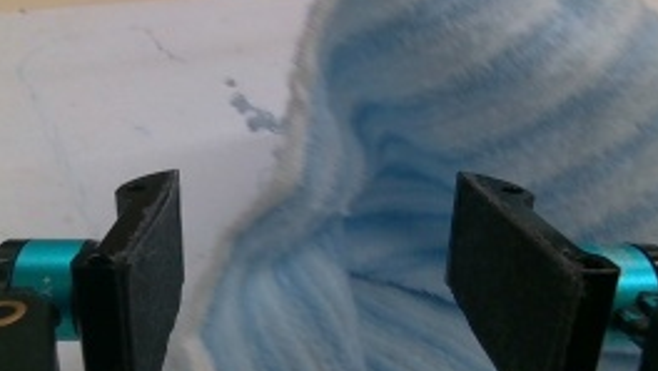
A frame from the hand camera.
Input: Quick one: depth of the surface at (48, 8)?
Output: The surface at (48, 8) sits 0.282 m from the camera.
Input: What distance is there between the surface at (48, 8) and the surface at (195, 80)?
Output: Taking depth into account, the surface at (48, 8) and the surface at (195, 80) are 0.101 m apart.
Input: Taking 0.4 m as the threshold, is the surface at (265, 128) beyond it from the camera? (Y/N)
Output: N
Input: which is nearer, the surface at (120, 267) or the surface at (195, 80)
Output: Of the surface at (195, 80) and the surface at (120, 267), the one nearer the lens is the surface at (120, 267).
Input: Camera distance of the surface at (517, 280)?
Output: The picture puts the surface at (517, 280) at a depth of 0.084 m.
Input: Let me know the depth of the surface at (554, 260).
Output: The surface at (554, 260) lies at roughly 0.076 m from the camera.
